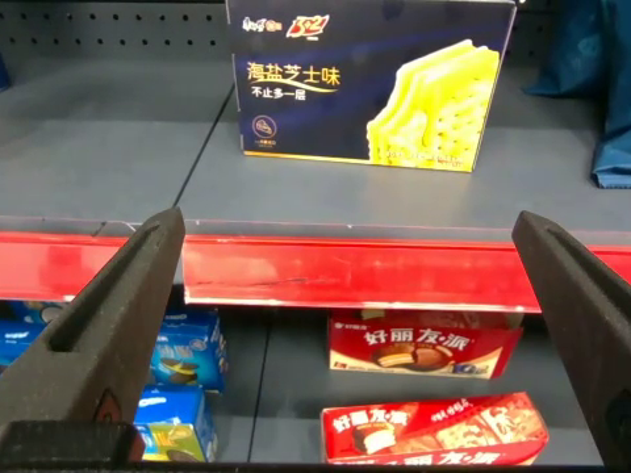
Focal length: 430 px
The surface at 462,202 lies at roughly 0.28 metres from the camera.
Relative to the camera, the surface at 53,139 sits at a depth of 0.34 metres.
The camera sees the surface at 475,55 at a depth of 0.29 metres.
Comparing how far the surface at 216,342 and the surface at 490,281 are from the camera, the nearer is the surface at 490,281.
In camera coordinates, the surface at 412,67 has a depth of 0.30 metres.
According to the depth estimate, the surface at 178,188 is 0.29 metres from the camera.
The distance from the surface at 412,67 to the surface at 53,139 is 0.28 metres.
